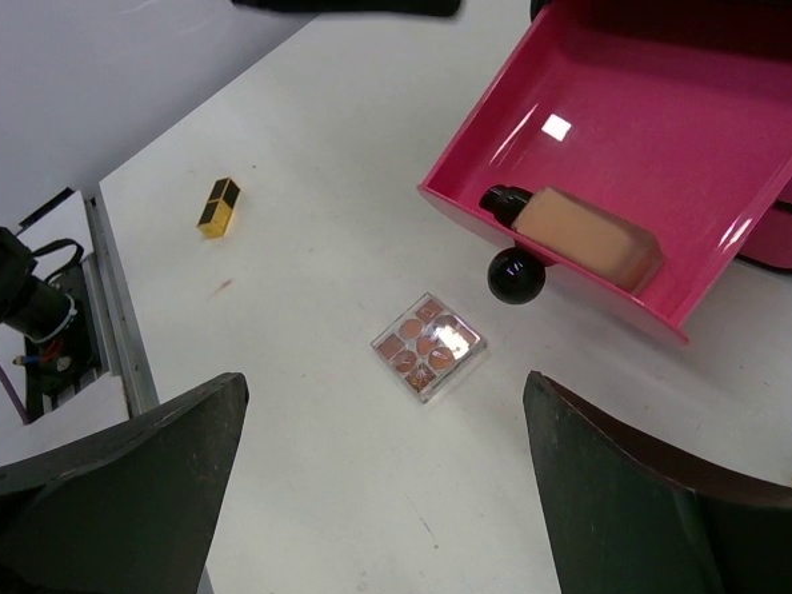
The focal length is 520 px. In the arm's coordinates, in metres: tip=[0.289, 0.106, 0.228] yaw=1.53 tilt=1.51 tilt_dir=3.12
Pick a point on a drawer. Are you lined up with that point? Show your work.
Drawer: pixel (674, 160)
Where the gripper would land if lowered vertically: (519, 549)
Offset right in the image ≈ 0.123 m
Offset up in the image ≈ 0.156 m
Image right, in the arm's axes = (cos(yaw), sin(yaw)) = (cos(1.53), sin(1.53)) = (0.041, 0.999)
Image up, in the arm's axes = (-sin(yaw), cos(yaw)) = (-0.999, 0.041)
Move = offset right * image right + offset up * image up = 0.123 * (0.041, 0.999) + 0.156 * (-0.999, 0.041) = (-0.151, 0.129) m
Goal = tip + move = (0.289, 0.106) + (-0.151, 0.129) = (0.138, 0.235) m
Length of the move = sqrt((-0.151)^2 + 0.129^2) = 0.199 m
Lined up (within 0.02 m)? 0.199 >= 0.02, so no
